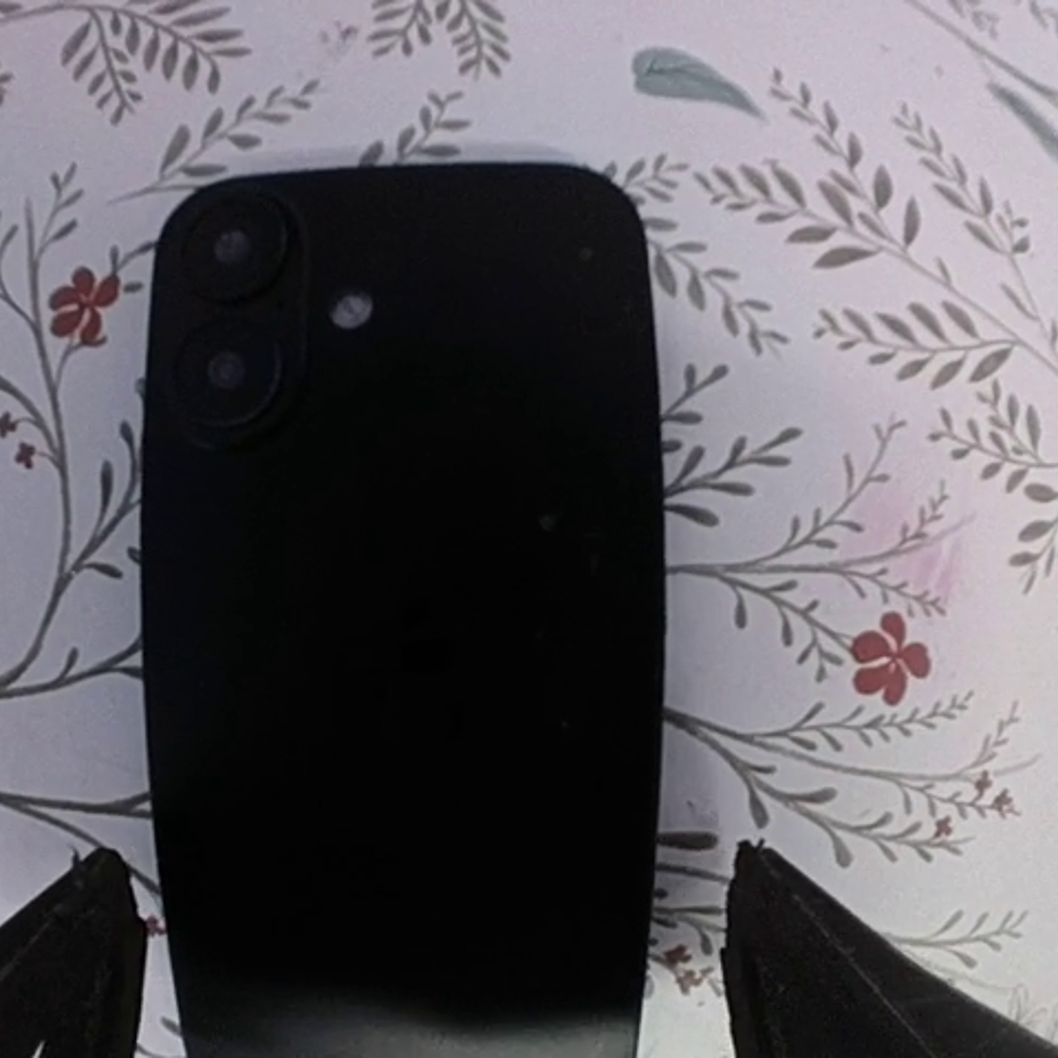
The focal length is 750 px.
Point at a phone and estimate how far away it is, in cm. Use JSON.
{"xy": [404, 585], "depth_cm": 9.7}
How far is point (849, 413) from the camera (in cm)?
10.2
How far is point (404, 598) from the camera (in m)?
0.096
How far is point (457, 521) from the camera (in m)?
0.096
